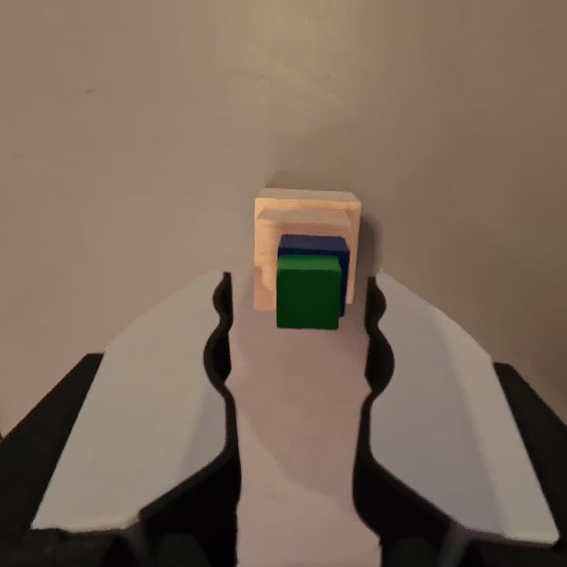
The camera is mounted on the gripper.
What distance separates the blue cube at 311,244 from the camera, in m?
0.158 m
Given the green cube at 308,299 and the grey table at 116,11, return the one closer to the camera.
the green cube
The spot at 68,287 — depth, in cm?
28.5 cm
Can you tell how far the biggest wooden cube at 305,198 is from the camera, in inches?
8.6 in
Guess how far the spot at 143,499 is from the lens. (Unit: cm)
6.4 cm
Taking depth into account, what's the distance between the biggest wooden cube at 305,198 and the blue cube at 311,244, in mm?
67 mm
